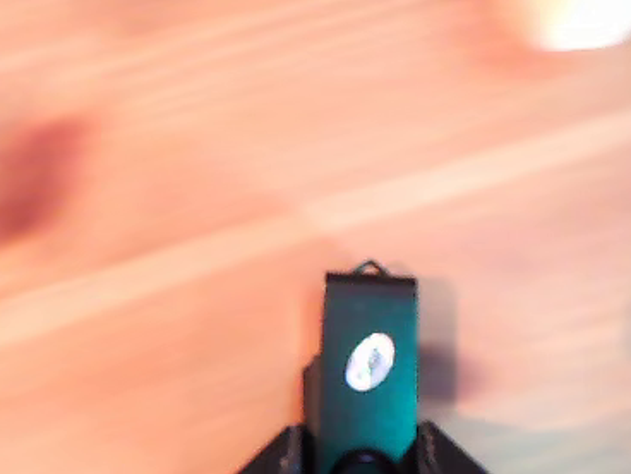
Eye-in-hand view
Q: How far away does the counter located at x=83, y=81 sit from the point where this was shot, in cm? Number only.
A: 17.5
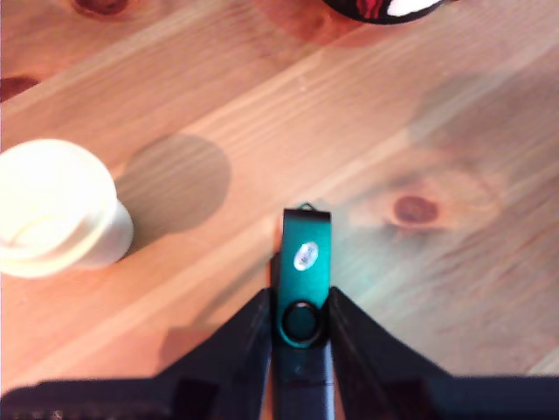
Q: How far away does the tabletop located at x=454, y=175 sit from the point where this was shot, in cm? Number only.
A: 15.6
